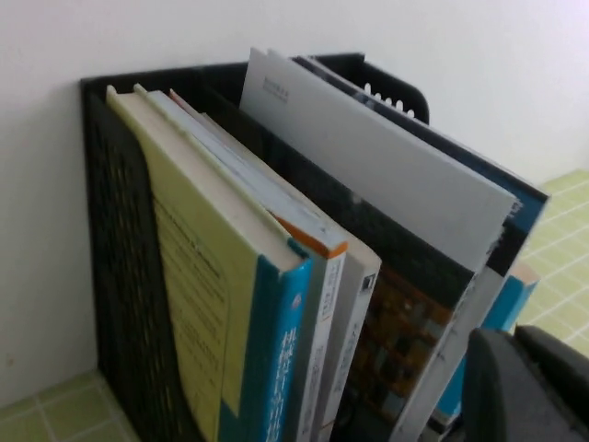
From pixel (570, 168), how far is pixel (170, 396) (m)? 0.889
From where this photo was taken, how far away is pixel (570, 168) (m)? 1.017
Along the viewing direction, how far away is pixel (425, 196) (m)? 0.346
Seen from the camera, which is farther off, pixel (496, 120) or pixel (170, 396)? pixel (496, 120)
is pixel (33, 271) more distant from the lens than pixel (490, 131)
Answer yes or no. no
